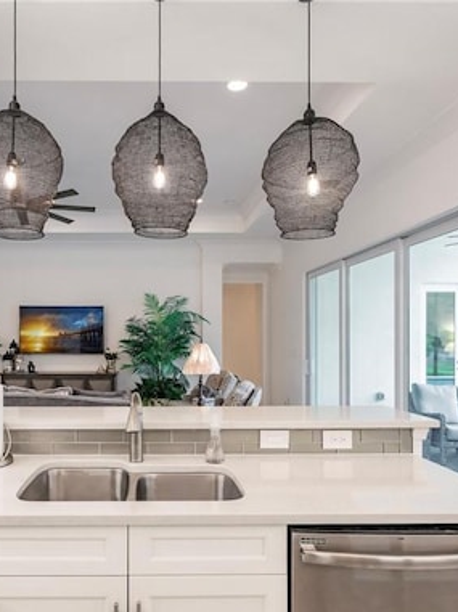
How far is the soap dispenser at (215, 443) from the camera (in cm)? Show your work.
Opposite edges: (215, 426), (215, 464)
True span ≈ 14.3 cm
Apparent span = 464 - 426 = 38 px
Focal length ≈ 510 px
Depth = focal length · true span / apparent span = 510 · 14.3 / 38 = 191.9 cm
